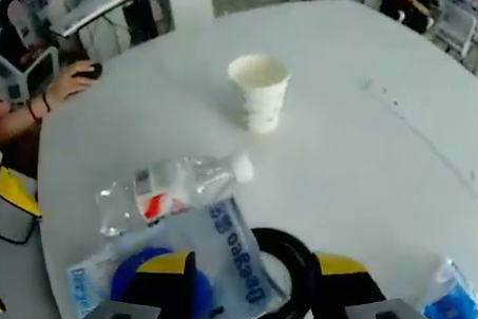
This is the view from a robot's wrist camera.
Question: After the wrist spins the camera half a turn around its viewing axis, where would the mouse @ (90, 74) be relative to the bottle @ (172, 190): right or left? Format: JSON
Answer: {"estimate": "right"}

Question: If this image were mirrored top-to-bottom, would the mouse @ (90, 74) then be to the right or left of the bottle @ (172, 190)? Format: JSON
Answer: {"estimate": "left"}

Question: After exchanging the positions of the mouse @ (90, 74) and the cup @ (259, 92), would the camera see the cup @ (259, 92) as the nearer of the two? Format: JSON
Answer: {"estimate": "no"}

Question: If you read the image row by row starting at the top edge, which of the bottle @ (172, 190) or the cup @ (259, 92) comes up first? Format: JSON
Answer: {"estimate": "the cup"}

